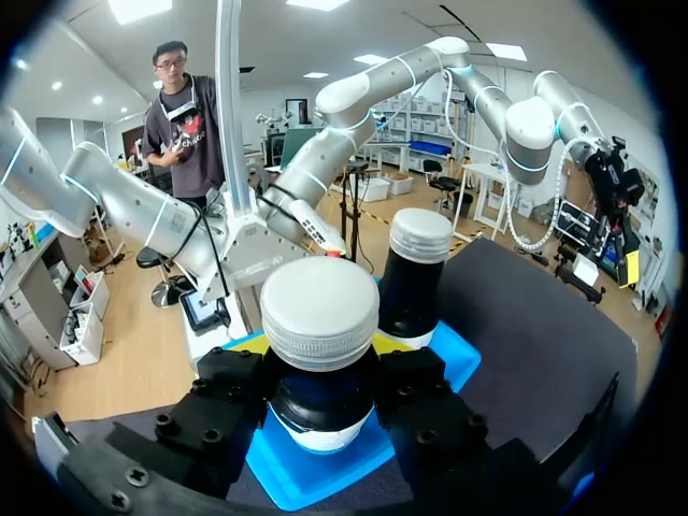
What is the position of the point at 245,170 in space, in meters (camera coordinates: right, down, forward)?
(-0.165, -0.156, 0.396)

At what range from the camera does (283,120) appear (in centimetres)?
473.2

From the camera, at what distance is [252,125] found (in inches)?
189.48

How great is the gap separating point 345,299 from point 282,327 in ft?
0.085

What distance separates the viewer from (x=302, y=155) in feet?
1.669

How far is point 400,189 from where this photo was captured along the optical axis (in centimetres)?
298.3

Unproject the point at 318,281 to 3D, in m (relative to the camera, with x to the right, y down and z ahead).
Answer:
(-0.005, 0.012, 0.093)

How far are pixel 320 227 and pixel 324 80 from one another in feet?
21.406

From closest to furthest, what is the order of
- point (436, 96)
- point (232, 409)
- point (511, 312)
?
point (232, 409) → point (511, 312) → point (436, 96)

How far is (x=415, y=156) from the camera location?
3.994 meters

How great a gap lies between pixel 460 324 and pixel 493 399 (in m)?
0.137

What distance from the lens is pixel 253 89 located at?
446.9cm

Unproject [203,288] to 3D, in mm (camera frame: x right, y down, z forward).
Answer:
(-269, 78, 422)

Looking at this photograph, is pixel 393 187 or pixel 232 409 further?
pixel 393 187

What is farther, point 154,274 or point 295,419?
point 154,274

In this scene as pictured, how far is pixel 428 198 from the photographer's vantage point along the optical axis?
2.896 metres

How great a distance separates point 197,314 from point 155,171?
1637 millimetres

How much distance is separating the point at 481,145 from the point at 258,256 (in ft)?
13.869

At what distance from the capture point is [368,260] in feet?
5.644

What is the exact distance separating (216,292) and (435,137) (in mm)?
4575

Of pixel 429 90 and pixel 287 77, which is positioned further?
pixel 287 77

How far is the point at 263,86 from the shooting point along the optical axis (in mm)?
4530

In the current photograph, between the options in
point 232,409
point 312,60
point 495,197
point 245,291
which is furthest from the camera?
point 312,60
